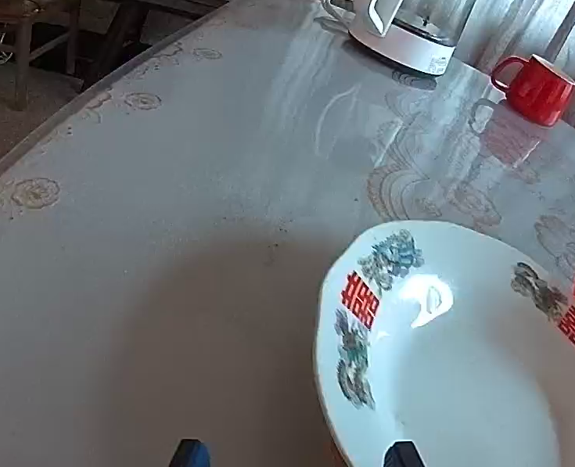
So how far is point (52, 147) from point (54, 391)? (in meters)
0.157 m
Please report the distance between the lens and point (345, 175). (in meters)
0.322 m
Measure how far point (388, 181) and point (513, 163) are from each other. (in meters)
0.214 m
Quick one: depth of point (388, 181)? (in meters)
0.335 m
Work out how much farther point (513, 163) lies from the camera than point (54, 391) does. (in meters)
0.312 m
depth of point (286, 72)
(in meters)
0.431 m
